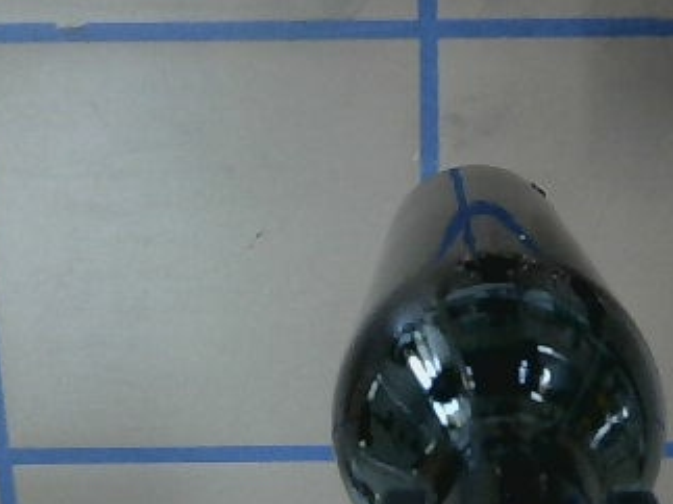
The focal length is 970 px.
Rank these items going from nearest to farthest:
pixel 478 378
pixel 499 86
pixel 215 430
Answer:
pixel 478 378 → pixel 499 86 → pixel 215 430

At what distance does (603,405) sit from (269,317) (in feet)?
1.221

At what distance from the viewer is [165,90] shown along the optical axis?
20.20 inches

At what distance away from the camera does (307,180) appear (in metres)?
0.519

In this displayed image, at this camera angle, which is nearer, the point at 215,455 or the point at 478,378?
the point at 478,378

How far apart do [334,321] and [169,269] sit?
9.4 cm

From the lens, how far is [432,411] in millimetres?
183

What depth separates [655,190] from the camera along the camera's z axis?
1.643 feet

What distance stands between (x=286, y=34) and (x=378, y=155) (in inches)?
3.08

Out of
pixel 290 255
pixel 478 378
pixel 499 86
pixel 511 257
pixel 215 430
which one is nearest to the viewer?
pixel 478 378

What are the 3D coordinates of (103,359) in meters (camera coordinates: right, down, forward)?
(-0.128, 0.059, 0.561)

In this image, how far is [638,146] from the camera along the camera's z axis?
49.5cm

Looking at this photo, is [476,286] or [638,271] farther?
[638,271]

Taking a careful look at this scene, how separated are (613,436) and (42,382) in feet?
1.459

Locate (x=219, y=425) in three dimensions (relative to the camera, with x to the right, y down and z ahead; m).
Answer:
(-0.065, 0.098, 0.566)

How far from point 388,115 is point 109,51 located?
14.7cm

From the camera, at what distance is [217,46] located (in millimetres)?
503

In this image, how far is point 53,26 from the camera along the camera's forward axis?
0.510m

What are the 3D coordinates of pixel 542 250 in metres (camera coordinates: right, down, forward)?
(0.046, 0.000, 0.213)

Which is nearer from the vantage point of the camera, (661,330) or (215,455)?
(661,330)

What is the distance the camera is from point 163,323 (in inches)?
21.71

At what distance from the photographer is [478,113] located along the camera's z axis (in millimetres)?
499

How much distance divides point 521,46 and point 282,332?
0.203 m
